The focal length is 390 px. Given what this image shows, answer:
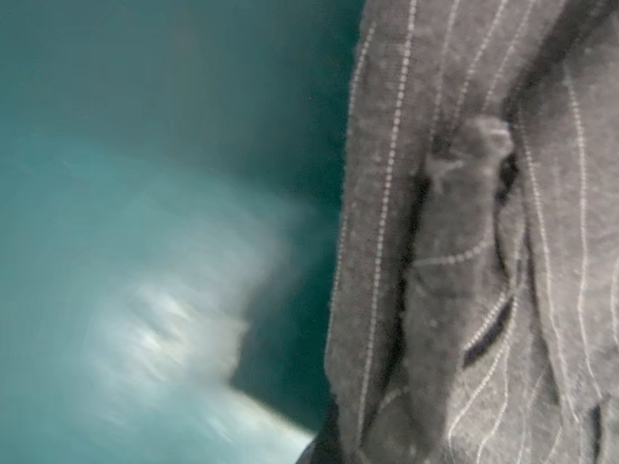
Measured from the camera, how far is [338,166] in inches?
4.90

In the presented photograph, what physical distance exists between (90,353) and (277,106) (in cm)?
10.0

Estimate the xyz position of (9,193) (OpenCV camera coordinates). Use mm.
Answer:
(-86, -11, 125)

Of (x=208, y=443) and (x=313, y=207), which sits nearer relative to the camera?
(x=313, y=207)

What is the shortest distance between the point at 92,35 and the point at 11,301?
8.1cm

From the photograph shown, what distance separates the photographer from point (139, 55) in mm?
113

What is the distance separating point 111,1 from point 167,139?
0.120ft

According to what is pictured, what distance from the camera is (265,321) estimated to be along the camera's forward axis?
14.3 cm

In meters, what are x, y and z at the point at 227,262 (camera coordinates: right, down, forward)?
(-0.026, 0.009, 0.135)

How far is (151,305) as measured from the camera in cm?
13.9

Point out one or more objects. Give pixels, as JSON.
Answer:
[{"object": "pinched cloth", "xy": [500, 219]}]

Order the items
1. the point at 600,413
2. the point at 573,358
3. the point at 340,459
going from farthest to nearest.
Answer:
the point at 600,413 > the point at 573,358 > the point at 340,459

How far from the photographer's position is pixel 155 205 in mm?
128

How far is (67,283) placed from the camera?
0.442ft

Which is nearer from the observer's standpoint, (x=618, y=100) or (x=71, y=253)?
(x=618, y=100)

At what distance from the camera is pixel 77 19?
0.110 metres

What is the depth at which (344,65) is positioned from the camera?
113 millimetres
